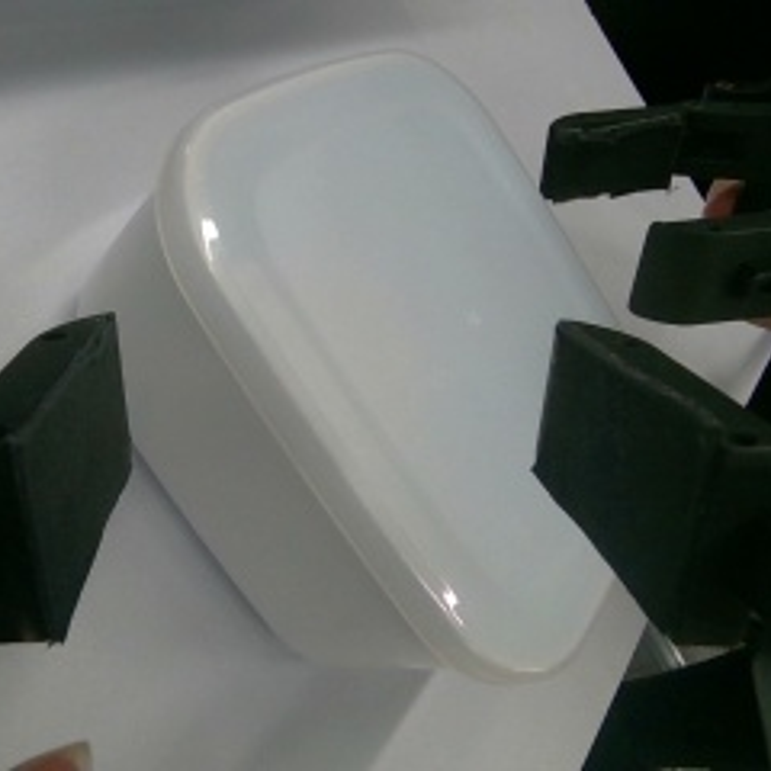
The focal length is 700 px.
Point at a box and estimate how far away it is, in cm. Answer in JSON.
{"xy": [364, 351], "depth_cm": 12.2}
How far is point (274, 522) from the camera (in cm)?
13.6
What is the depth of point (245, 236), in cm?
11.3
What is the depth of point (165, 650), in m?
0.15
